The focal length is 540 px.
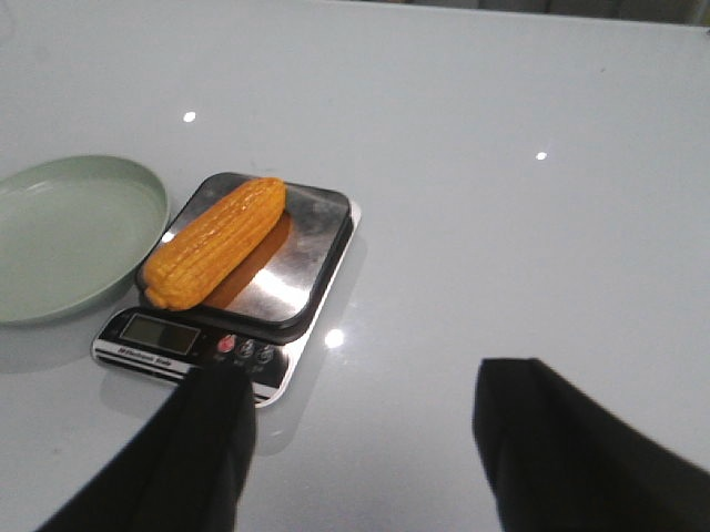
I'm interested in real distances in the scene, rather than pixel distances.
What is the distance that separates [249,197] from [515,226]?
22.9 centimetres

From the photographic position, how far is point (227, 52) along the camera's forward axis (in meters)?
0.71

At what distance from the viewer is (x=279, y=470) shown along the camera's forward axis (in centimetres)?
34.5

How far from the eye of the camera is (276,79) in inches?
25.88

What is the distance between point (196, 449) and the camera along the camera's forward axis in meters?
0.09

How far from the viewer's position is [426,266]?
1.471 ft

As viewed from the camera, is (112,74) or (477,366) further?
(112,74)

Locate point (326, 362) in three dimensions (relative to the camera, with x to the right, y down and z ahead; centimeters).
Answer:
(-1.8, 7.9, 39.2)

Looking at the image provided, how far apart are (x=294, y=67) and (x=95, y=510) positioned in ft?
2.16

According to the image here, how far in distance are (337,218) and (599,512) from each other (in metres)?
0.37

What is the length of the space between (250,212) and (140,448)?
319 mm

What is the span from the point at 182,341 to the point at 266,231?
101 mm

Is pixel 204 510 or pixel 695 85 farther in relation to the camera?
pixel 695 85

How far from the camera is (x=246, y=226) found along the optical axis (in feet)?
1.29

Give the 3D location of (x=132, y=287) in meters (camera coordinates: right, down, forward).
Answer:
(-0.167, 0.026, 0.418)

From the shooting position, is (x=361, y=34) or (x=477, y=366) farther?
(x=361, y=34)

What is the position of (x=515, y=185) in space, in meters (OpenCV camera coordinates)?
(0.152, -0.063, 0.508)

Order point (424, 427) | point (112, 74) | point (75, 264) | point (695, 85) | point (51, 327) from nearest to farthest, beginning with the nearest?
point (424, 427), point (51, 327), point (75, 264), point (695, 85), point (112, 74)

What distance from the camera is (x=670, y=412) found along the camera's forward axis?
35.6 cm

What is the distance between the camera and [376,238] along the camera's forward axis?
18.56 inches

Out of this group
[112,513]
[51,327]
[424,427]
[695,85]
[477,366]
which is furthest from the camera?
[695,85]

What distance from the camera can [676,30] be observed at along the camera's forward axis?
68.2 centimetres
